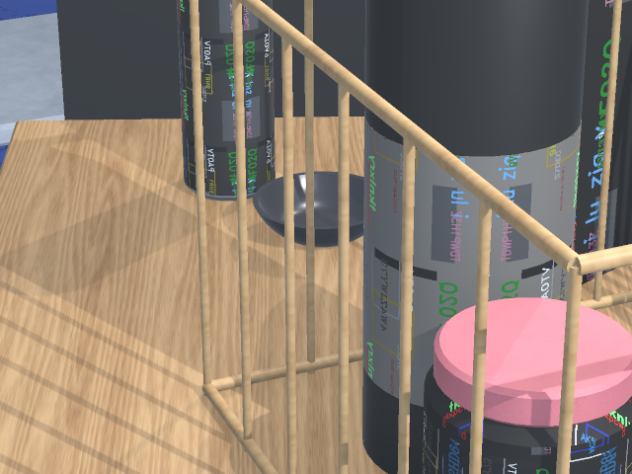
sensor-to-pixel 486,165 distance - 27.5 inches
pixel 54,283 camera range - 37.0 inches
farther object (pixel 188,427 | pixel 168,43) - pixel 168,43
pixel 188,427 ↔ pixel 54,283 distance - 6.4 inches
depth at pixel 350,207 - 39.6 inches
pixel 481,205 depth - 20.9 inches
depth of pixel 334,250 - 38.3 inches
estimated 3D distance, pixel 481,205 to pixel 350,207 - 18.8 inches
